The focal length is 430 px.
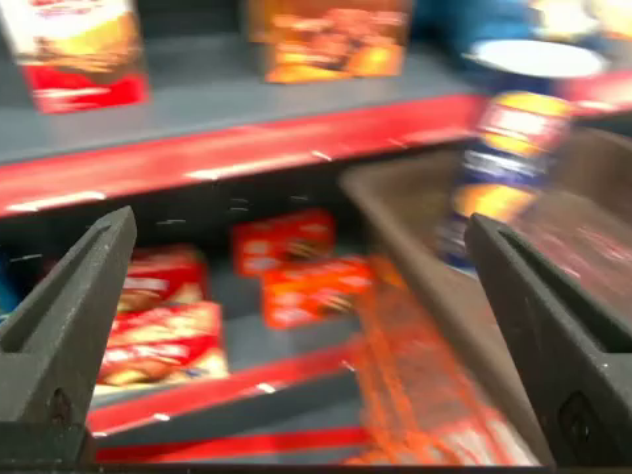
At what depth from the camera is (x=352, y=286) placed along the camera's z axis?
0.627 metres

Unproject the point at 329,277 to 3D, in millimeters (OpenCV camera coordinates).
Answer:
(18, 56, 607)

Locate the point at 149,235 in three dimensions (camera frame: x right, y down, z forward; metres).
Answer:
(-0.274, -0.003, 0.684)

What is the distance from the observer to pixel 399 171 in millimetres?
506

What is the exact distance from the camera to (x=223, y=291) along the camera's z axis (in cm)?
64.4

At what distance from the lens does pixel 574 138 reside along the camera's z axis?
577 mm

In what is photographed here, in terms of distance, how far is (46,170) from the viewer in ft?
1.097

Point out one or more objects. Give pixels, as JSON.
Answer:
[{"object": "can", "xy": [512, 145]}, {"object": "basket", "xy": [618, 250]}]

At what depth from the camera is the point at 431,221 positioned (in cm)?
53.4

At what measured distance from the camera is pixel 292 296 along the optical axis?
60.0 cm

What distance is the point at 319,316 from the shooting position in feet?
2.078
